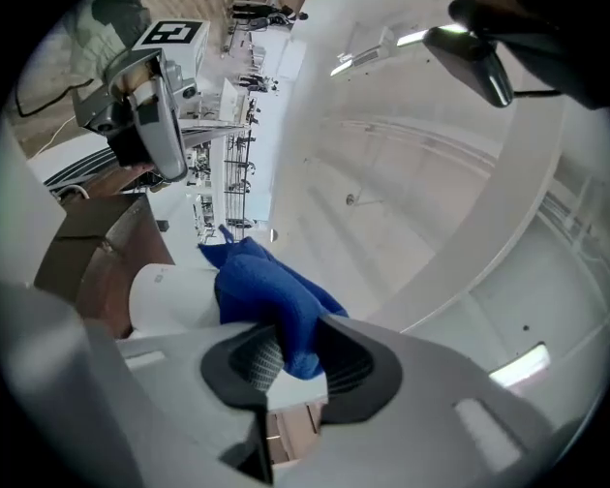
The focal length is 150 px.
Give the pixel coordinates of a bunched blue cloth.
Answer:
[266, 291]

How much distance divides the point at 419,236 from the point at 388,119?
7.613 feet

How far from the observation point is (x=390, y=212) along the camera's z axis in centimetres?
241.4

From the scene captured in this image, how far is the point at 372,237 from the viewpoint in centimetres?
283.7

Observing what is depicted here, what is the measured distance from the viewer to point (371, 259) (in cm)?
285.6

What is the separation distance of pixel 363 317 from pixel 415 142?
137.51 inches

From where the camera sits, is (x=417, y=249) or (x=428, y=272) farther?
(x=417, y=249)

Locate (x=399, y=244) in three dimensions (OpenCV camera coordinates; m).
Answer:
(1.630, 0.012, 2.267)

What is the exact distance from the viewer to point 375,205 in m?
2.75

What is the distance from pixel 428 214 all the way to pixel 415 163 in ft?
2.91

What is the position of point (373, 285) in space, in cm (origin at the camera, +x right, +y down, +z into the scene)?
(138.7, 84.2, 276.1)

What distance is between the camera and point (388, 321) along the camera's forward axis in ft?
2.59

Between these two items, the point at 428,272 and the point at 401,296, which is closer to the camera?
the point at 428,272

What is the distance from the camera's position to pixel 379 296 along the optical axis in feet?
8.54

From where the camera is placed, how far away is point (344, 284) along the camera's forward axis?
358.3 cm

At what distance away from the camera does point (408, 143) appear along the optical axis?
74.79 inches

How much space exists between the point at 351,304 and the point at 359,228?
5.955ft

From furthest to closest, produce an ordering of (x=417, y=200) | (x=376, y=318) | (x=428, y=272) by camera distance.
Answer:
(x=417, y=200)
(x=376, y=318)
(x=428, y=272)
